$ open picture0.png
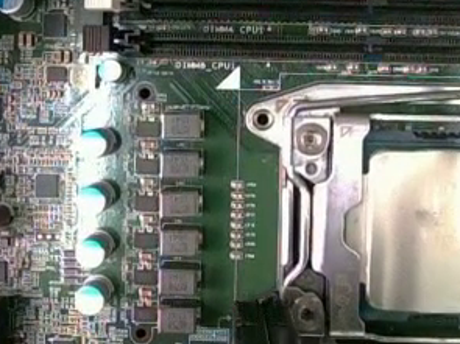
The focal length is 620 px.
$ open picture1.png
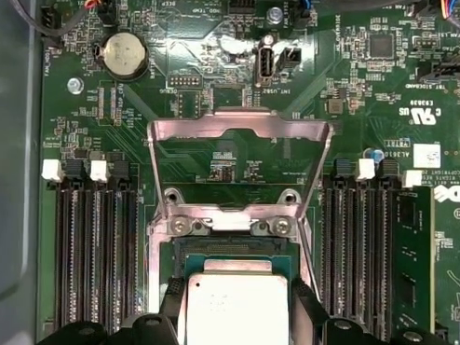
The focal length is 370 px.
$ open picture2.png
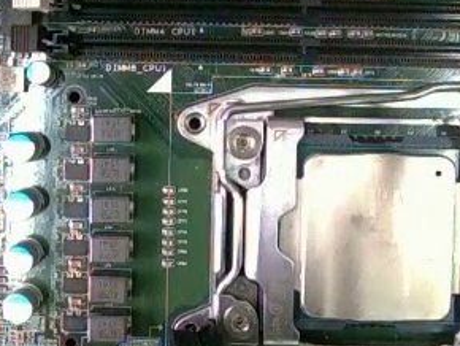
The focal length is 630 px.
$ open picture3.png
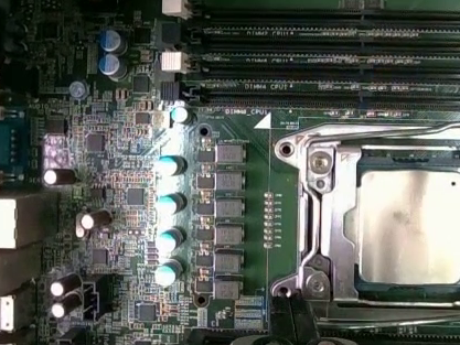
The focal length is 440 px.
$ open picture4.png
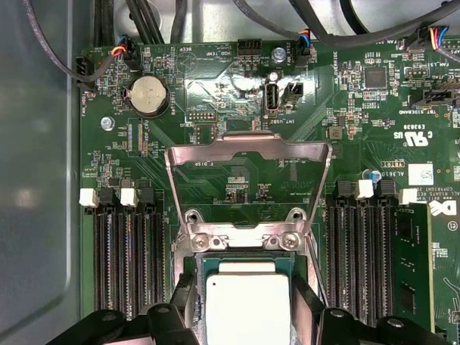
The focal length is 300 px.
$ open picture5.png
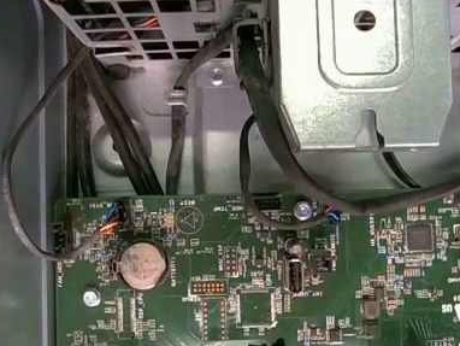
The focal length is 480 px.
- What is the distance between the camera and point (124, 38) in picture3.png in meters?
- 0.172 m
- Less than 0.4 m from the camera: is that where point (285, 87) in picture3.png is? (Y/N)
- Y
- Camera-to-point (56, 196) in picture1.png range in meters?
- 0.166 m
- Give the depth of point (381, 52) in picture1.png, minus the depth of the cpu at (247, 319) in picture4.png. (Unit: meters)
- 0.035 m
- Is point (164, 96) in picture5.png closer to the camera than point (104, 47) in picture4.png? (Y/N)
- N
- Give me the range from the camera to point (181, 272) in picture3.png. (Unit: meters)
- 0.174 m
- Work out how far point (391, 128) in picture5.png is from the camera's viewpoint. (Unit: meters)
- 0.132 m
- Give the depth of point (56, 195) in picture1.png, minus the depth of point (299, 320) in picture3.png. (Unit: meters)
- 0.030 m
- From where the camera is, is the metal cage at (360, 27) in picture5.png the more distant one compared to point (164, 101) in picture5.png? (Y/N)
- N
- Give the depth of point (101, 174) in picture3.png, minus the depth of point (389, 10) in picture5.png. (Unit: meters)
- 0.043 m
